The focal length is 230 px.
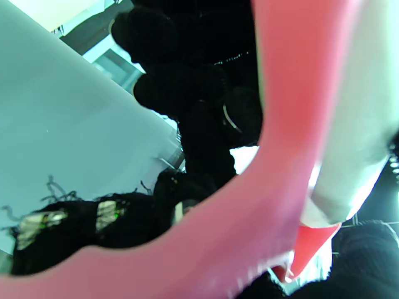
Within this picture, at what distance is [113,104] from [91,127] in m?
0.03

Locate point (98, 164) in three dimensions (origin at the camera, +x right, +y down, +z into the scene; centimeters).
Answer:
(-8.5, 1.3, 18.9)

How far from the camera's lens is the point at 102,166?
0.19 metres

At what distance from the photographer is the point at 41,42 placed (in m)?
0.18

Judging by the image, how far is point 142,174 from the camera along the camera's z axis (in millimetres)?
205

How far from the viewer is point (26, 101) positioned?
168mm

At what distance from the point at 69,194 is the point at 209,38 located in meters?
0.15

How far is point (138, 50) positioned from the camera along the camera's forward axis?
85 millimetres

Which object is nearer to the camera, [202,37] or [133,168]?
[202,37]

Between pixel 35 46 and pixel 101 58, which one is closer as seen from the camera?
pixel 35 46

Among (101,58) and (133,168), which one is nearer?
(133,168)

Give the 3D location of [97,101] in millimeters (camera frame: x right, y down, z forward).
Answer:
(-88, -41, 197)

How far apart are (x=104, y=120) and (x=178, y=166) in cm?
7.9

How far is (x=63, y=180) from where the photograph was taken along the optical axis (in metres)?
0.17

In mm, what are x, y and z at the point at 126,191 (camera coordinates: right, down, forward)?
(-63, 36, 195)

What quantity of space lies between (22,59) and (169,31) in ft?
0.49

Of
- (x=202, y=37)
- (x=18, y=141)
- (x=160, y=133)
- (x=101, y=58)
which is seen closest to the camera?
(x=202, y=37)

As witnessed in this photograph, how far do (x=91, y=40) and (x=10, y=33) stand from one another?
48.9 centimetres

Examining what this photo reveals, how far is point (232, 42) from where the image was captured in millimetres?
112

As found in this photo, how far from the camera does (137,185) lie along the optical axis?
0.20 metres

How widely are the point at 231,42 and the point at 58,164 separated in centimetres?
15.4

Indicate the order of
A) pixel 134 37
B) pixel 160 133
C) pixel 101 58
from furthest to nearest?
pixel 101 58, pixel 160 133, pixel 134 37

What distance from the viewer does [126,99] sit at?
0.690ft
